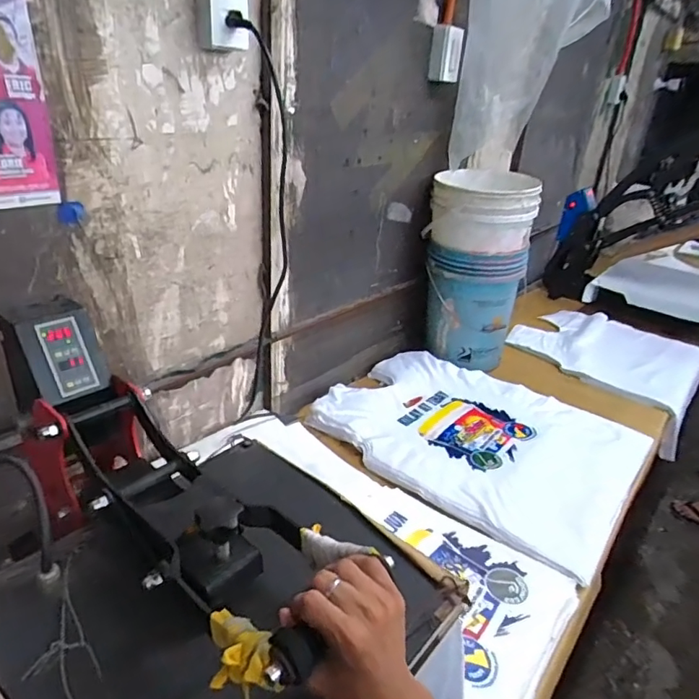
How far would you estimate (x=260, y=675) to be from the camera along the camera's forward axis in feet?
1.245

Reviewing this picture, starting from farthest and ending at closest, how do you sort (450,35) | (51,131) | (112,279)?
(450,35), (112,279), (51,131)

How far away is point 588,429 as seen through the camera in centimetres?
136.6

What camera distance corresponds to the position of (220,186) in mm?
1003

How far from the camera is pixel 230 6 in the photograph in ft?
2.777

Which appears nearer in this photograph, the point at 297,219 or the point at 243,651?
the point at 243,651

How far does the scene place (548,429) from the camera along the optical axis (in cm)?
140.3

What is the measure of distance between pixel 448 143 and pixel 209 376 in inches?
40.22

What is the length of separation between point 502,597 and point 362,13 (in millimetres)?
1241

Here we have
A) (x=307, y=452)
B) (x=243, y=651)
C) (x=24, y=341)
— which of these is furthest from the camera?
(x=307, y=452)

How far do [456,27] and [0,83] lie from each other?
1.201 metres

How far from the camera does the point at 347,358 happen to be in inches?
60.50

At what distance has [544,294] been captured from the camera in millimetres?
2677

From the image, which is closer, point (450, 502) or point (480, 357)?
point (450, 502)

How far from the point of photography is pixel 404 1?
128.4 cm

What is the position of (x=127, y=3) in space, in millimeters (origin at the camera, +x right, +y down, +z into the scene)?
(-331, -515, 768)

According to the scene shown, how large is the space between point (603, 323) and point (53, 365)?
79.69 inches

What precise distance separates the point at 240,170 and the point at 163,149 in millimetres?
175

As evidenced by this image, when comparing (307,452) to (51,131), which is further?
(307,452)

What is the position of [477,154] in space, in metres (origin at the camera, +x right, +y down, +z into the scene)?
(0.456, -0.692, 1.834)

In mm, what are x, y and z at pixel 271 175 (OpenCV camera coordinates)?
(-164, -363, 1079)

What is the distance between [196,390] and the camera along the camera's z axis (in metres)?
1.117

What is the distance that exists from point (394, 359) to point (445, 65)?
87.2 centimetres
